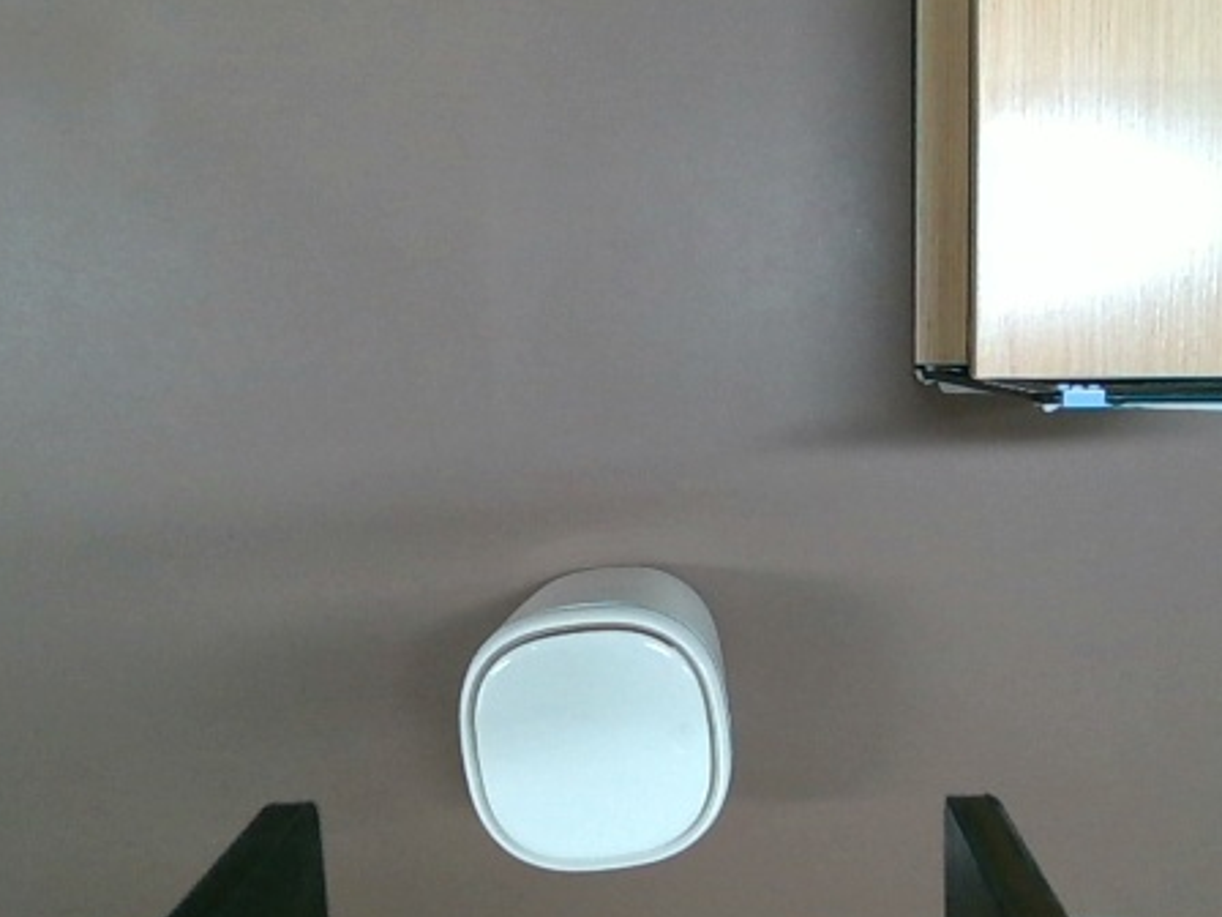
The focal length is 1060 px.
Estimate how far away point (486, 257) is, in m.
0.638
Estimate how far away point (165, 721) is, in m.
0.665
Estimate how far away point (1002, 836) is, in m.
0.125
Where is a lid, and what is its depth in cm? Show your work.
Pixel: (593, 727)
Endpoints: (465, 749), (724, 749)
Size in pixels = 724 - 465 = 259 px
Actual size ~ 12.9 cm
Depth = focal length * actual size / size in pixels = 1060 * 12.9 / 259 = 52.8 cm
